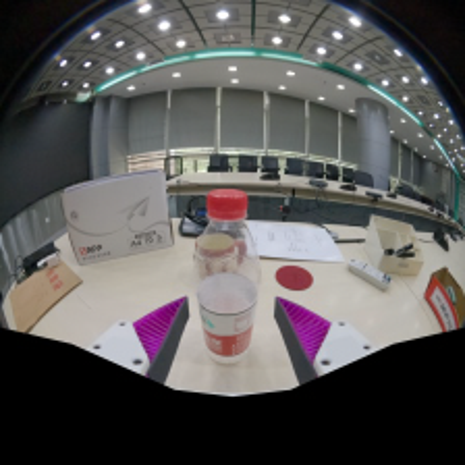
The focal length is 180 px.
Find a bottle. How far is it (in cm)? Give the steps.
Pixel: (227, 260)
Edges: (200, 278), (260, 272)
Apparent size = sqrt((260 - 200)^2 + (278 - 272)^2) = 60 px
Real size: about 5.0 cm
Distance from the camera = focal length * real size / apparent size = 180 * 5.0 / 60 = 15.0 cm
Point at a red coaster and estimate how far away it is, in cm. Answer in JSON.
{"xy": [293, 279], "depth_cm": 38.4}
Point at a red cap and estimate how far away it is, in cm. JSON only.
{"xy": [221, 204], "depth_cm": 13.0}
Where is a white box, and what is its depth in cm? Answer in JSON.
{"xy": [106, 219], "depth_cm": 38.2}
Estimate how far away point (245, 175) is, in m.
2.14
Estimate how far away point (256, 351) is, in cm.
22.2
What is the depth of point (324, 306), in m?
0.30
